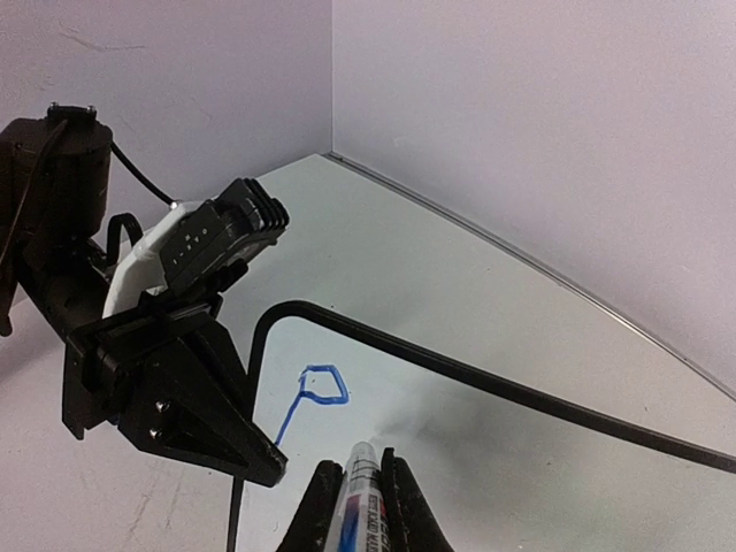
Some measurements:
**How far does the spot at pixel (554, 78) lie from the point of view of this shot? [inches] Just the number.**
14.9

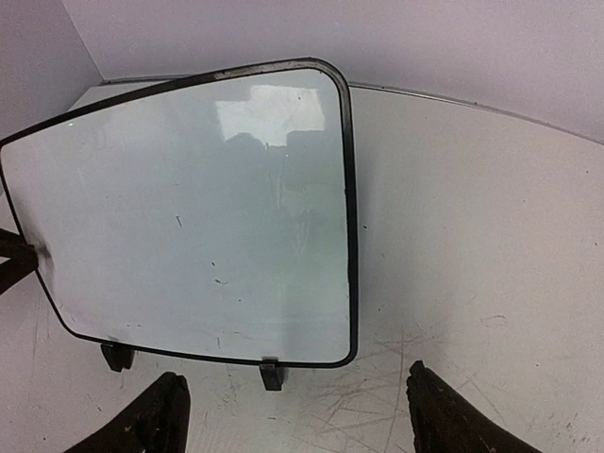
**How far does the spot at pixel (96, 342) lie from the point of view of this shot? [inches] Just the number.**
10.8

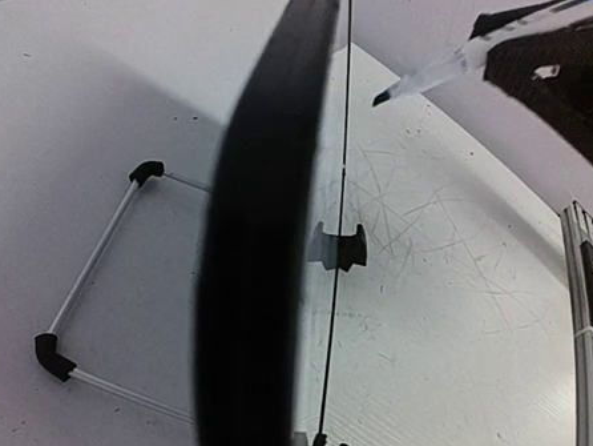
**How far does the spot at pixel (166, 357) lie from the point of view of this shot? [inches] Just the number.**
9.0

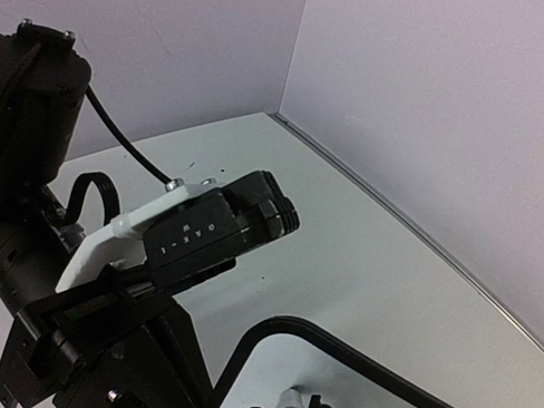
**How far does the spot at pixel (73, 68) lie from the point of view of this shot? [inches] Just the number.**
5.8

